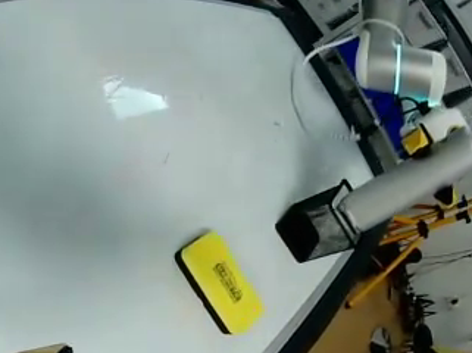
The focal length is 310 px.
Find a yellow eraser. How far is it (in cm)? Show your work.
Position in the image: (219, 284)
Opposite edges: (194, 242), (248, 328)
Size in pixels = √((248 - 194)² + (328 - 242)²) = 102 px
True size ≈ 10.9 cm
Distance from the camera = focal length · true size / size in pixels = 310 · 10.9 / 102 = 33.1 cm
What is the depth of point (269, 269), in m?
0.404
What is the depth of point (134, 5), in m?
0.381
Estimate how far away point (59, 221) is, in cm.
24.5
